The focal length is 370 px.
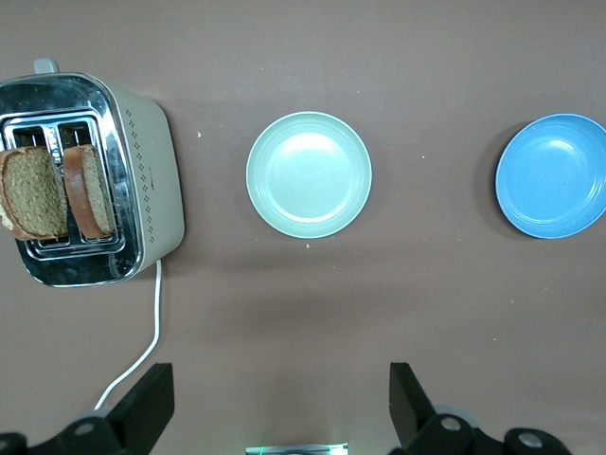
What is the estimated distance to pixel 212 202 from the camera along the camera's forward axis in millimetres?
613

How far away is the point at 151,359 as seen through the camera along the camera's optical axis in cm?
66.6

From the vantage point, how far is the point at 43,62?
1.474 feet

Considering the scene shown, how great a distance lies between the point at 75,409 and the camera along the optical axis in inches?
26.95

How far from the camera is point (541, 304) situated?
0.646 meters

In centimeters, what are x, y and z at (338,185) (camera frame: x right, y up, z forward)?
(5.2, 7.5, 59.9)

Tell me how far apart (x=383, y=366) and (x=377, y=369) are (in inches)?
0.52

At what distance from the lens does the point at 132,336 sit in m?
0.657

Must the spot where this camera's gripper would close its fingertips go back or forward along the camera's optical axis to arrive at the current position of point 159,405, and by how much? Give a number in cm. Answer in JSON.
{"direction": "back", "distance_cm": 2.7}

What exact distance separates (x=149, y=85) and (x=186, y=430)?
2.042 ft

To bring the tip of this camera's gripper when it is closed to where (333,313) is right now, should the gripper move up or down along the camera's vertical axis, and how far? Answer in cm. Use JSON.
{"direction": "down", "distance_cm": 8.2}

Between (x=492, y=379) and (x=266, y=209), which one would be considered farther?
(x=492, y=379)

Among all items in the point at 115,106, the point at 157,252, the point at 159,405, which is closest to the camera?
the point at 159,405

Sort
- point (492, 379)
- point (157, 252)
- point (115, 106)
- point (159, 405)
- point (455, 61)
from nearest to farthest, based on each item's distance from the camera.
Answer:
point (159, 405)
point (115, 106)
point (157, 252)
point (455, 61)
point (492, 379)

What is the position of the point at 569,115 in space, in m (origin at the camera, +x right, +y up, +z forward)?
(0.412, 0.182, 0.569)

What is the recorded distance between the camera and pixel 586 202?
0.601m

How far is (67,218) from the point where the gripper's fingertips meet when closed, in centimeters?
39.4

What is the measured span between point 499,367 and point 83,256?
2.298 ft

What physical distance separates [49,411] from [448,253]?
0.790 meters

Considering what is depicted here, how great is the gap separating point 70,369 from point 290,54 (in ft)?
2.219

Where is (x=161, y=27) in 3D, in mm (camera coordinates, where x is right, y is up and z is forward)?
(-224, 316, 563)

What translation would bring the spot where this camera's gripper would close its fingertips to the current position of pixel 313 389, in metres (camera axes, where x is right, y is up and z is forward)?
(0.024, -0.229, 0.513)

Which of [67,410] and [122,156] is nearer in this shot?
[122,156]

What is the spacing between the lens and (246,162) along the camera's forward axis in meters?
0.602

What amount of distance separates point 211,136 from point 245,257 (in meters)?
0.207

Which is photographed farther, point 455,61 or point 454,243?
point 454,243

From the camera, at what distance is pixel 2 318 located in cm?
65.0
